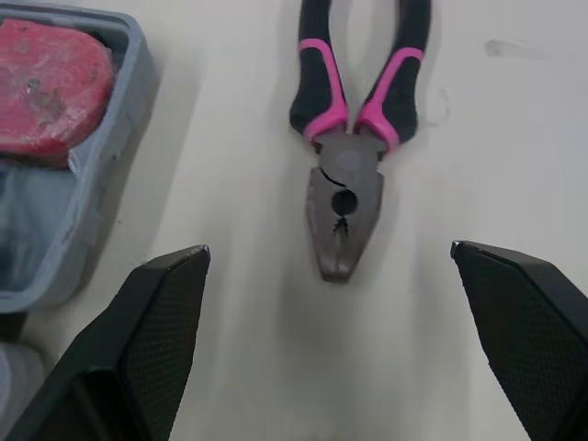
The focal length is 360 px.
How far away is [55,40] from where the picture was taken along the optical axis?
148mm

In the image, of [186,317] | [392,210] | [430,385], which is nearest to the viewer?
[186,317]

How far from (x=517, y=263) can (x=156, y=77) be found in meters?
0.158

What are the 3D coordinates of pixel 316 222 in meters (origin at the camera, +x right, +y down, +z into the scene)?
(0.007, 0.001, 0.129)

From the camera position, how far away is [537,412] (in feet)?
0.224

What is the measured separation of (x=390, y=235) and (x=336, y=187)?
0.028 meters

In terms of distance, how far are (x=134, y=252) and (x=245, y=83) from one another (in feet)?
0.284

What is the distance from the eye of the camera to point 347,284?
13.2cm

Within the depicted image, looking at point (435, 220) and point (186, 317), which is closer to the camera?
point (186, 317)

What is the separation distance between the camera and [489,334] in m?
0.084

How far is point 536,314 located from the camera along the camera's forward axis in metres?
0.068

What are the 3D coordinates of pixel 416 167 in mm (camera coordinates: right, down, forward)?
(47, -21, 145)

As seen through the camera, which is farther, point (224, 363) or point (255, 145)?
point (255, 145)

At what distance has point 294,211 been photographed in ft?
0.468

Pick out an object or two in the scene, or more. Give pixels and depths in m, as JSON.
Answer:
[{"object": "pliers", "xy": [348, 197], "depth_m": 0.133}]

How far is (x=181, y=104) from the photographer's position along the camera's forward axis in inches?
6.21

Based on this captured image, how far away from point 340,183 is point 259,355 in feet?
0.221

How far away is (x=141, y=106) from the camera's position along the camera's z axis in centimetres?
15.0
